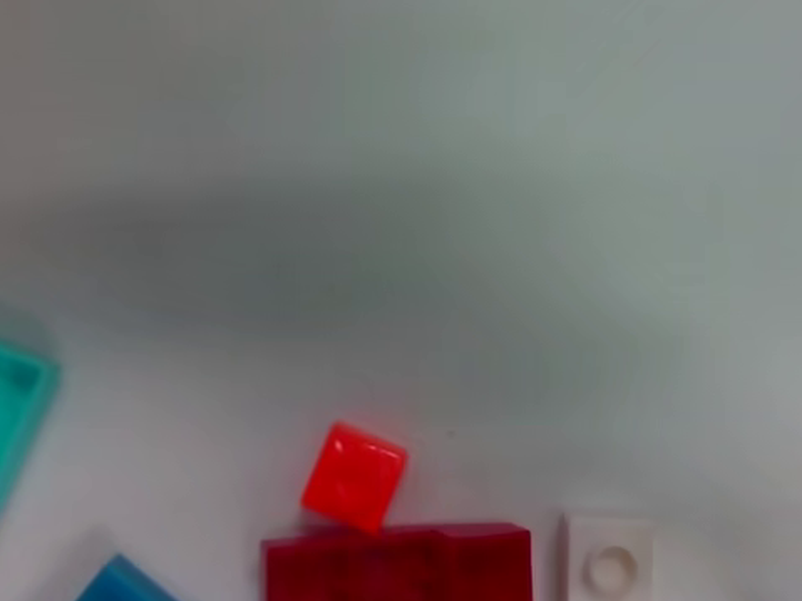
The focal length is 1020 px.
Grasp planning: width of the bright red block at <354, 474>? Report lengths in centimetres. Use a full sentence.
From the image, the width of the bright red block at <354, 474> is estimated at 1.6 centimetres.

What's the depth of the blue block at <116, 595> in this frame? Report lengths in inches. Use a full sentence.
From where the picture was taken, the blue block at <116, 595> is about 7.3 inches away.

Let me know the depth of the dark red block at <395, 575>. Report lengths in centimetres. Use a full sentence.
The dark red block at <395, 575> sits 18.9 centimetres from the camera.

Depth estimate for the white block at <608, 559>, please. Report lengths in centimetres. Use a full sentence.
In this image, the depth of the white block at <608, 559> is roughly 19.8 centimetres.

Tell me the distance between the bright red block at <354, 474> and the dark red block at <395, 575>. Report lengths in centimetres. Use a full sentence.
Between the bright red block at <354, 474> and the dark red block at <395, 575>, the distance is 2.0 centimetres.

